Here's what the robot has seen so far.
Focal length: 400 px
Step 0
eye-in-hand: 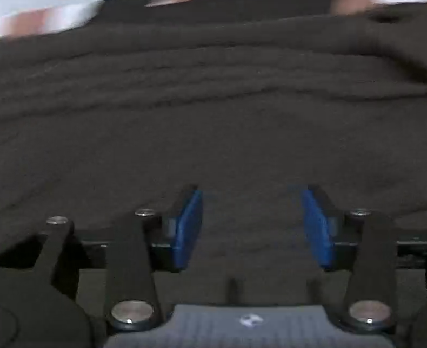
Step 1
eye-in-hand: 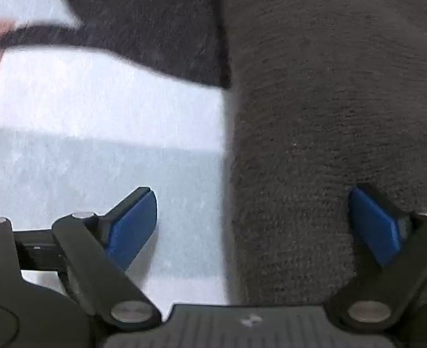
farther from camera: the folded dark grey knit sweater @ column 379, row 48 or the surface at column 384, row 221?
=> the folded dark grey knit sweater @ column 379, row 48
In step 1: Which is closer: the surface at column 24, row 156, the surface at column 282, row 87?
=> the surface at column 282, row 87
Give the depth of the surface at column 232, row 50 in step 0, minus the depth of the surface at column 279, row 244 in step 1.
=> 0.259 metres
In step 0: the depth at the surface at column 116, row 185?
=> 0.329 metres
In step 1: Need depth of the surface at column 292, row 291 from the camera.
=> 0.127 metres
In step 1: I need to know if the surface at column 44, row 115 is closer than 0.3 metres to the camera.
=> yep
